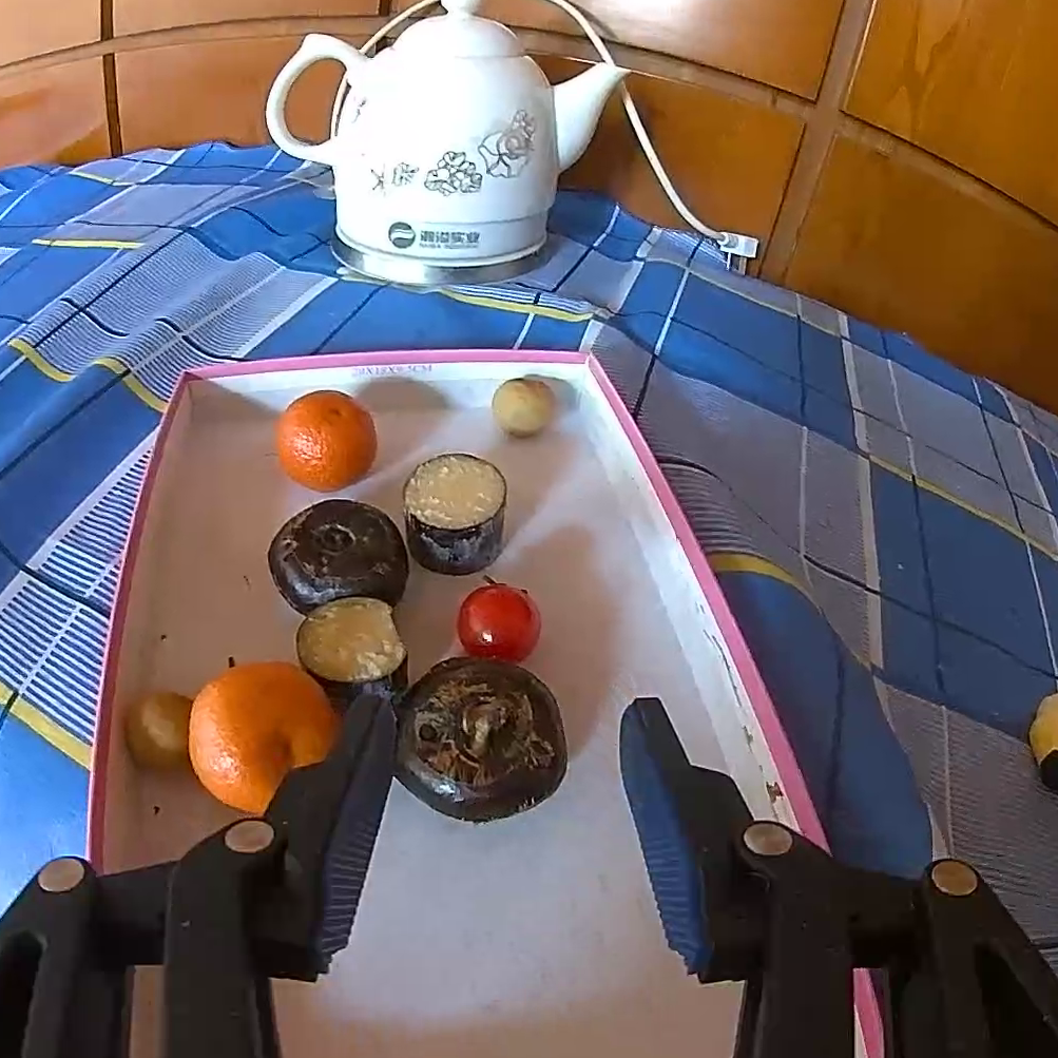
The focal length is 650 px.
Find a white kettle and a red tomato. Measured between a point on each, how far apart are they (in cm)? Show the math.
White kettle: pixel (445, 143), depth ~ 32.1 cm
Red tomato: pixel (498, 622), depth ~ 19.3 cm
Offset in the image plane ~ 25.5 cm
Depth offset = 32.1 - 19.3 = 12.8 cm
Total distance = sqrt(offset in the image plane**2 + depth offset**2) = sqrt(25.5**2 + 12.8**2) = 28.5 cm
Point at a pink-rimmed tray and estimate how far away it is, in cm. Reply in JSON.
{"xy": [731, 639], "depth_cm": 19.3}
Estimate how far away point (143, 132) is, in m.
0.570
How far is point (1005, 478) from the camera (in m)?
0.355
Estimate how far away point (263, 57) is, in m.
0.483
